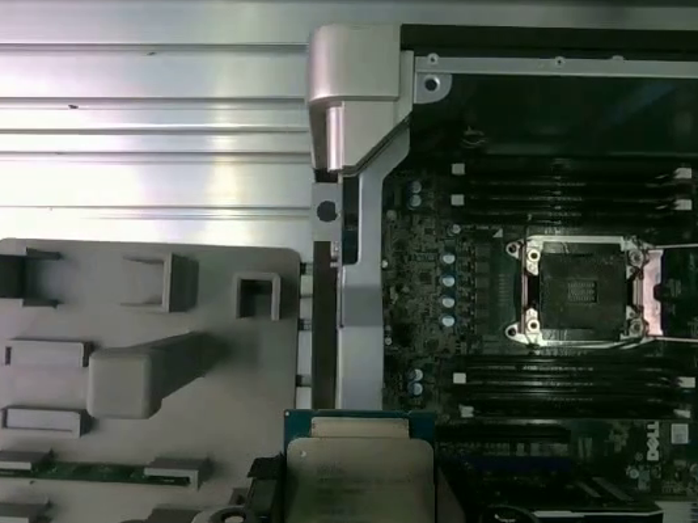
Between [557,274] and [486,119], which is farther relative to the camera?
[557,274]

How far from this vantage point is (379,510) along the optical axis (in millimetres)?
142

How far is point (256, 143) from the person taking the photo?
0.373 m

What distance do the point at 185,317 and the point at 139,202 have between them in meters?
0.090

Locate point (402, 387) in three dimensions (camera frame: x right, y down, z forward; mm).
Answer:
(36, 84, 346)

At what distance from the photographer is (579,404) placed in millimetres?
348

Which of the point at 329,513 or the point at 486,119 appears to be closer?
the point at 329,513

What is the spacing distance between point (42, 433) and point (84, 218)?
0.496 ft

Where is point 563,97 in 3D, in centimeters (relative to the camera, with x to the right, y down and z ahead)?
(9.8, -7.5, 24.1)

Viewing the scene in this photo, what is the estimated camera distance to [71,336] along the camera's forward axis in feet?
1.159

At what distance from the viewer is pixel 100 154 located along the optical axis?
14.54 inches

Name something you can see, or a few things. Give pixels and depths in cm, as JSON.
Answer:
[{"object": "socket", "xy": [579, 291], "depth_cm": 35.3}]

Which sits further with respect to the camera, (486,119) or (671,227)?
(671,227)

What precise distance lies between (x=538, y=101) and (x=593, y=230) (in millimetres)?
142

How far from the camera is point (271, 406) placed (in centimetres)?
35.7

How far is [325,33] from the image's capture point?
0.678 ft

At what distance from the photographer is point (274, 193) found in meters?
0.371

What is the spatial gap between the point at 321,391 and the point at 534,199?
0.194m
